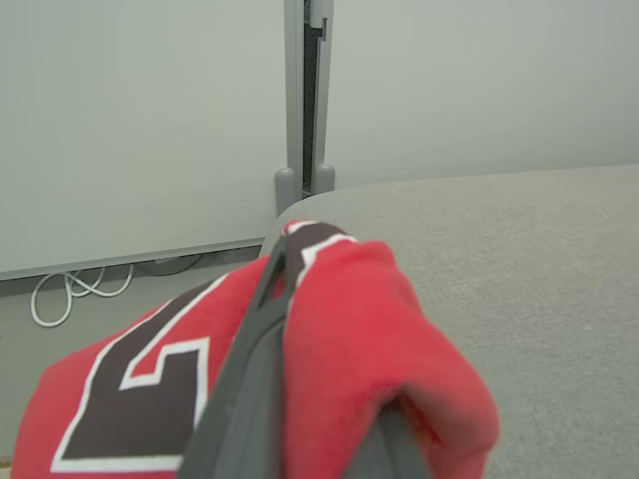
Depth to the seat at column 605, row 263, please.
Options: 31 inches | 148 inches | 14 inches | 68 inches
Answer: 14 inches
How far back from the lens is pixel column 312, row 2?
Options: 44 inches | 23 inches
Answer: 23 inches
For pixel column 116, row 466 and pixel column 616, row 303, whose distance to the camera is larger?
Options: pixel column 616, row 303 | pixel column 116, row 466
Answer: pixel column 616, row 303
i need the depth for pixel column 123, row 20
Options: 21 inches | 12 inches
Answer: 21 inches
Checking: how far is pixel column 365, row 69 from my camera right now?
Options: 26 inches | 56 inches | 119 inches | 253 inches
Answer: 26 inches
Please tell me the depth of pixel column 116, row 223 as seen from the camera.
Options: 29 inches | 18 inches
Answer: 29 inches
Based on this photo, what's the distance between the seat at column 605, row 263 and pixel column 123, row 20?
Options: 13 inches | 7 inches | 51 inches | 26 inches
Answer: 26 inches
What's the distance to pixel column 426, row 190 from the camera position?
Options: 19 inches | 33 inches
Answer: 19 inches
